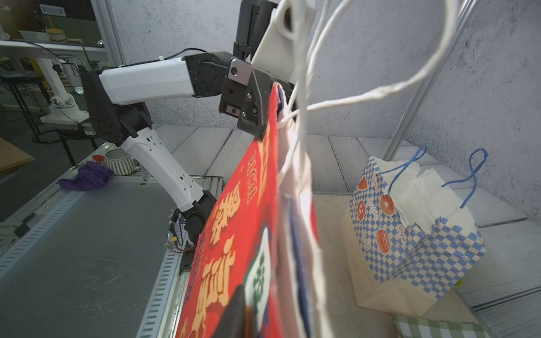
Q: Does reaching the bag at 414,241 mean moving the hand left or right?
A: right
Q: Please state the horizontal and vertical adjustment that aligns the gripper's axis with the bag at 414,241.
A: 264 mm to the right, 157 mm down
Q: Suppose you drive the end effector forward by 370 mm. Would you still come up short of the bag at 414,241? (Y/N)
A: N
